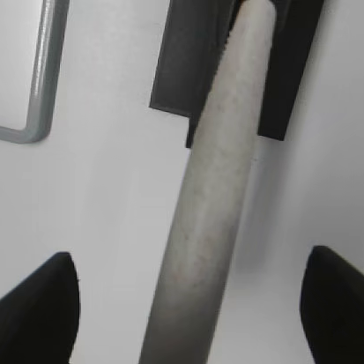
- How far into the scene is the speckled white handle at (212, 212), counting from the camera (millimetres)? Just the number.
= 109
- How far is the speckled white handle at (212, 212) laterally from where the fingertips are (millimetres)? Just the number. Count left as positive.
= -5
